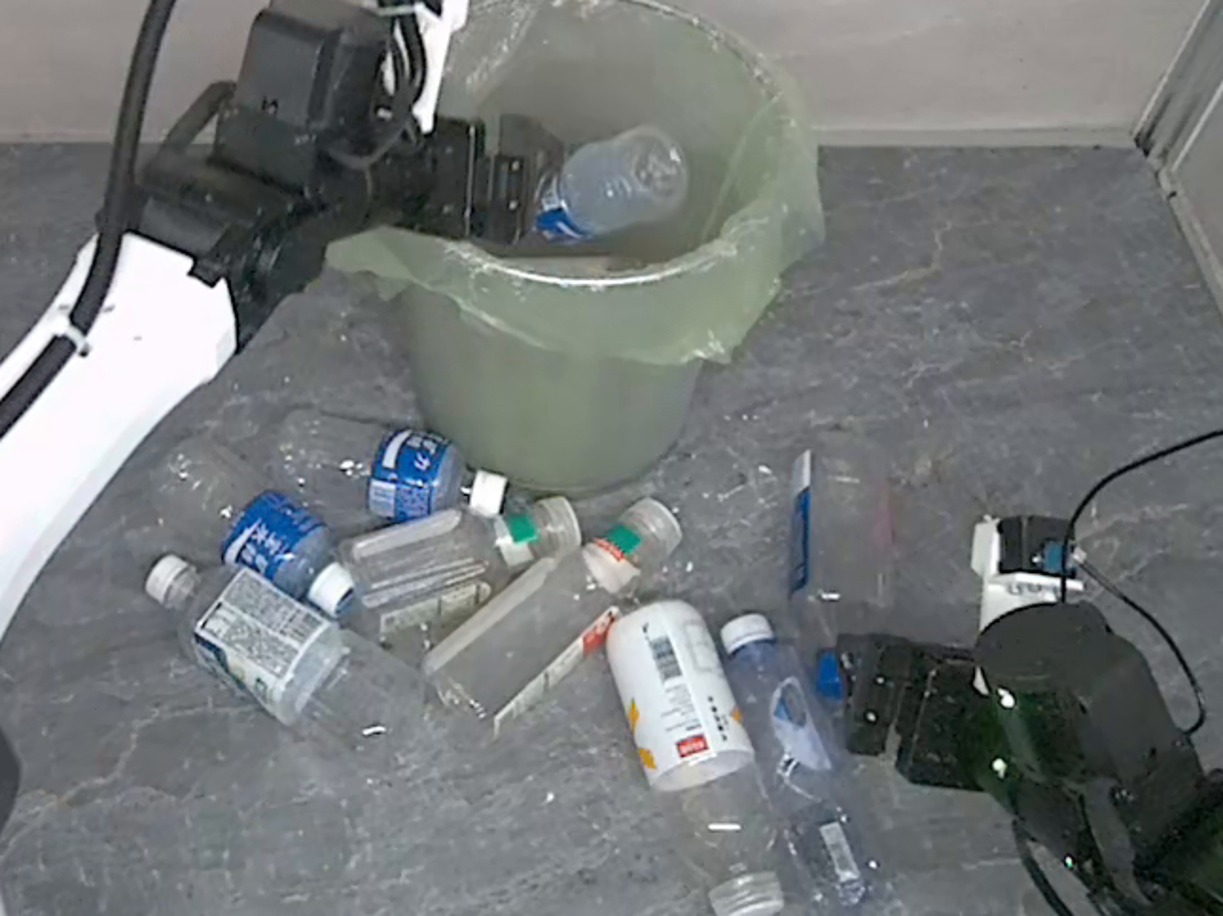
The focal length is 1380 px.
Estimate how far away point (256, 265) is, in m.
0.582
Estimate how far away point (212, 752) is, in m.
0.892
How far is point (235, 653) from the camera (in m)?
0.867
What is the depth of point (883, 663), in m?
0.726
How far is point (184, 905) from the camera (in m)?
0.831
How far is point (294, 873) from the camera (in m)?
0.843
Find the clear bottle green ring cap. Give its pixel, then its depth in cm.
(407, 581), 90.2 cm
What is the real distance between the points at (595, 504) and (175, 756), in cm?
33.3
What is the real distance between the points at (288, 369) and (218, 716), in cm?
27.6
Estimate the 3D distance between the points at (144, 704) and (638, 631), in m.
0.329
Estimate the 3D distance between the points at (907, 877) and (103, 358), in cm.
61.7
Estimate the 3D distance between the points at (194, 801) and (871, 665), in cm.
42.9
